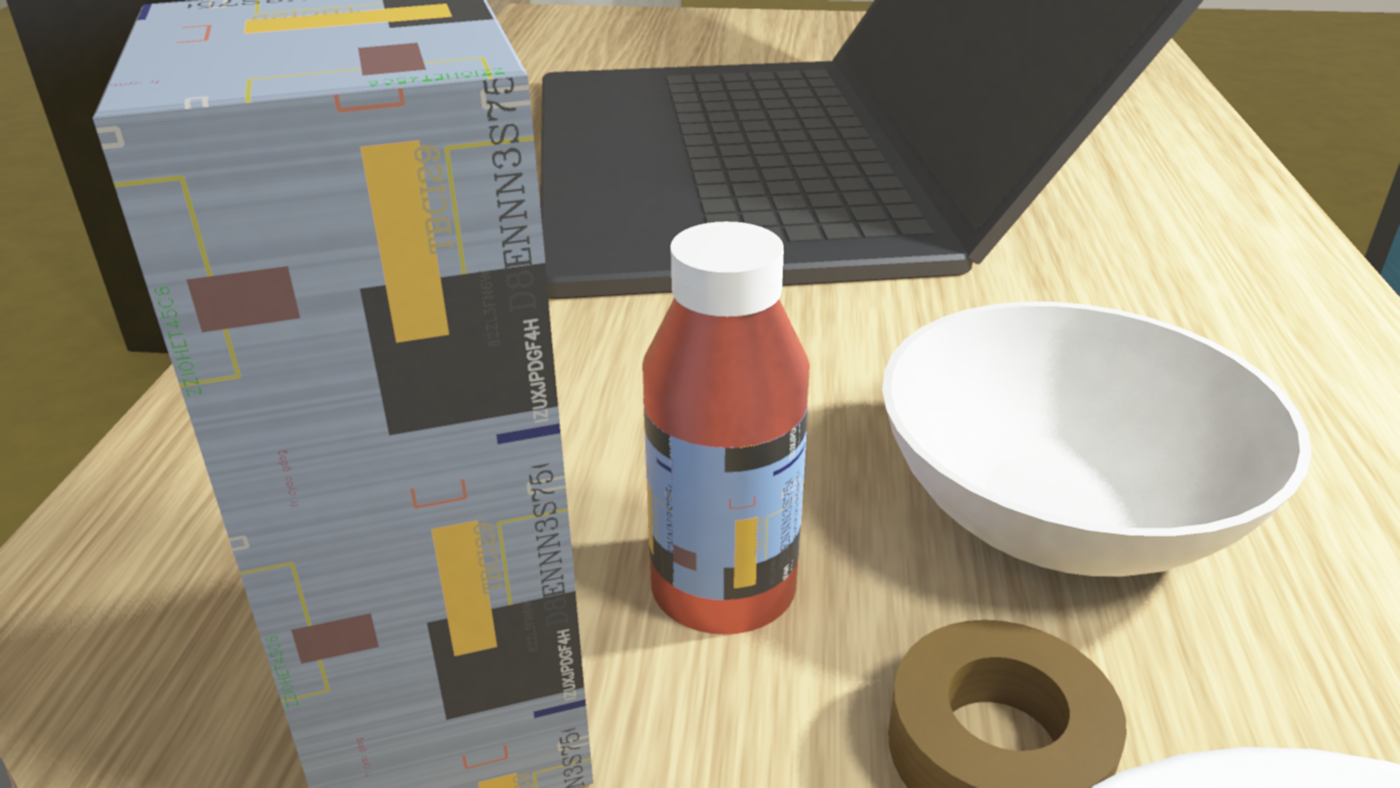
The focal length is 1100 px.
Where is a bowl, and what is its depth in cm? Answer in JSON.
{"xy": [1092, 435], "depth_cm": 41.6}
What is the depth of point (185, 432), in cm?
43.3
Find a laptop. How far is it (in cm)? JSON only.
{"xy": [838, 142], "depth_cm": 65.2}
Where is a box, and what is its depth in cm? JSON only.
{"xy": [367, 369], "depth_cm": 21.0}
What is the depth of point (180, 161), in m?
0.180
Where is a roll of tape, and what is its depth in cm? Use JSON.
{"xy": [1013, 681], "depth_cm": 31.3}
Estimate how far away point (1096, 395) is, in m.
0.420
